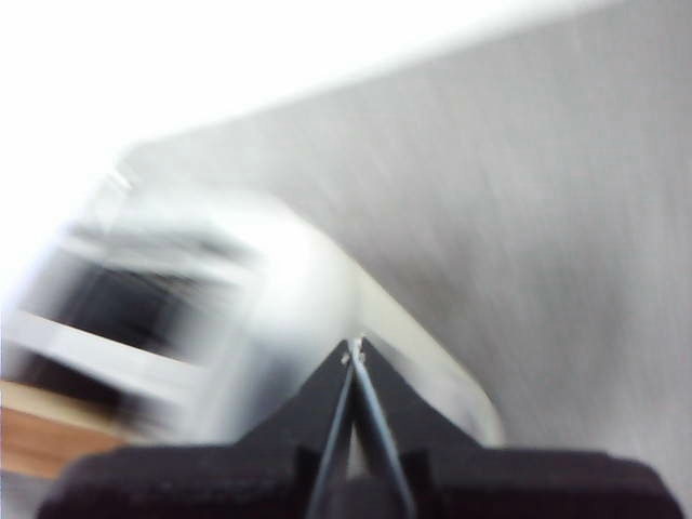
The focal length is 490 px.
Please tell me whether the point at <573, 24> or the point at <625, 373> is farther from the camera.
[a] the point at <573, 24> [b] the point at <625, 373>
Answer: a
I'd like the distance from the camera to the point at <218, 114>.
[a] 137.3 centimetres [b] 80.0 centimetres
Answer: b
Need depth of the point at <671, 304> from the camera.
[a] 41.7 centimetres [b] 26.5 centimetres
Answer: b
Is the point at <649, 449> in front of the point at <370, 78>, as seen from the camera?
[a] Yes [b] No
Answer: a
Tell me the distance from the camera to the point at <581, 31>.
[a] 41.5 centimetres [b] 29.2 centimetres
Answer: a
Tell me how far it is between the point at <625, 373> and the point at <671, 304>.
[a] 1.0 centimetres [b] 2.1 centimetres [c] 4.6 centimetres
Answer: c
